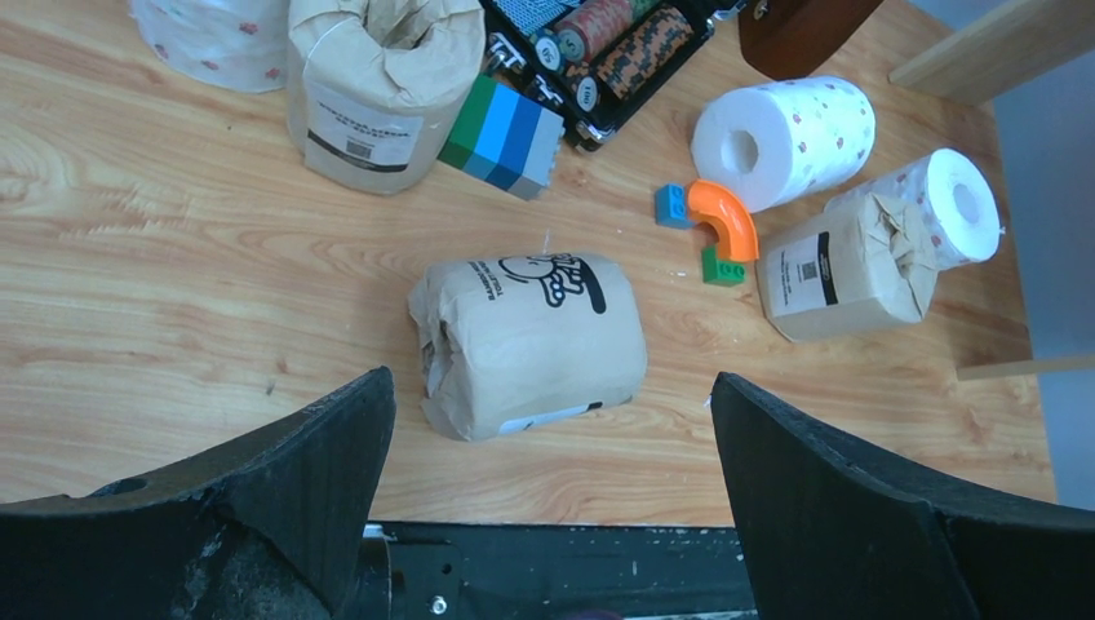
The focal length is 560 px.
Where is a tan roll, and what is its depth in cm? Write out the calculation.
Pixel: (846, 268)
Opposite edges: (836, 207), (857, 331)
Apparent size = √((857 − 836)² + (331 − 207)²) = 126 px
Physical size ≈ 10.5 cm
Depth = focal length × physical size ÷ apparent size = 560 × 10.5 ÷ 126 = 46.7 cm
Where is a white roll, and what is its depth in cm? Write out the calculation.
Pixel: (785, 132)
Opposite edges: (696, 167), (872, 108)
Apparent size = √((872 − 696)² + (167 − 108)²) = 186 px
Physical size ≈ 15.7 cm
Depth = focal length × physical size ÷ apparent size = 560 × 15.7 ÷ 186 = 47.3 cm
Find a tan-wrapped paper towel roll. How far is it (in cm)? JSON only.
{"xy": [381, 74], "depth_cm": 28.4}
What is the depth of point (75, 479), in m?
0.287
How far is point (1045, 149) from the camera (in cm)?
77.5
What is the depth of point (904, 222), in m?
0.451
